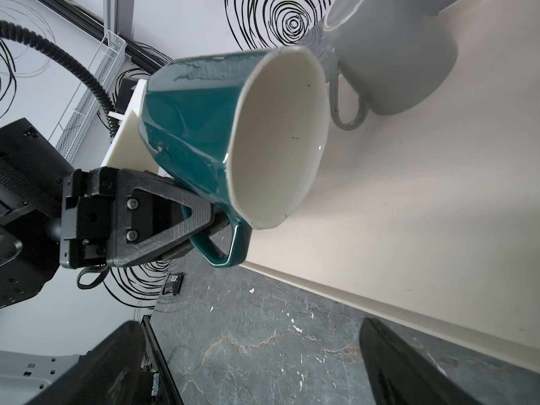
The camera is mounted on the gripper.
Euclidean distance, fingertips → the grey mug at (394, 52)? I need it in metres. Round it.
Answer: 0.22
Euclidean distance, fingertips → the teal mug at (234, 121)? I need it in metres. Round it.
Answer: 0.08
